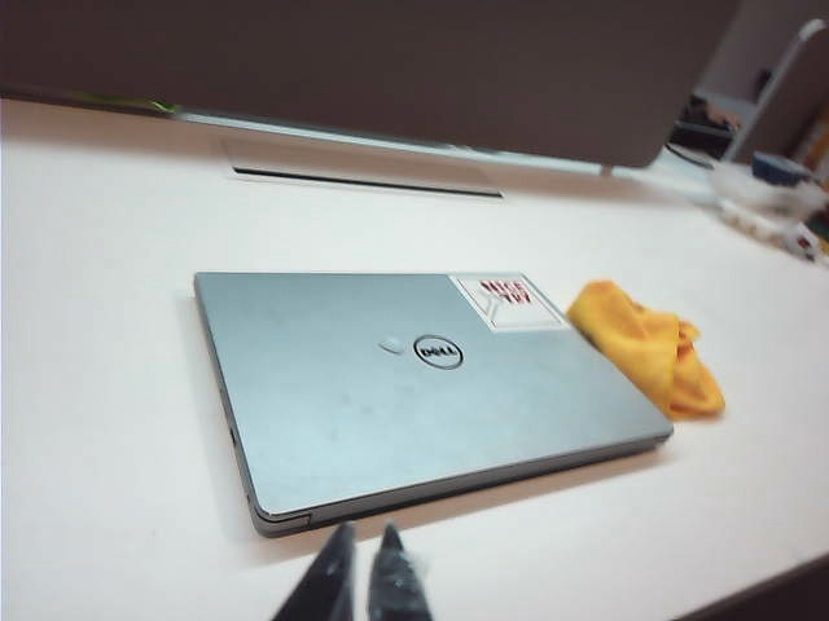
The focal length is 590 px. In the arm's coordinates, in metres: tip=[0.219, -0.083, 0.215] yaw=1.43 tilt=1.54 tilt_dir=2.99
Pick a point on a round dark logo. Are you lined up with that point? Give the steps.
Round dark logo: at (438, 351)
Spot straight below the gripper: below the image
Error right in the image ≈ 0.058 m
Error up in the image ≈ 0.314 m
Image right, in the arm's axes = (cos(yaw), sin(yaw)) = (cos(1.43), sin(1.43)) = (0.140, 0.990)
Image up, in the arm's axes = (-sin(yaw), cos(yaw)) = (-0.990, 0.140)
Move = error right × image right + error up × image up = 0.058 × (0.140, 0.990) + 0.314 × (-0.990, 0.140) = (-0.303, 0.101) m
Goal = tip + move = (0.219, -0.083) + (-0.303, 0.101) = (-0.084, 0.018) m
Length of the move = √((-0.303)² + 0.101²) = 0.319 m
Lined up (within 0.02 m)? 0.319 ≥ 0.02, so no
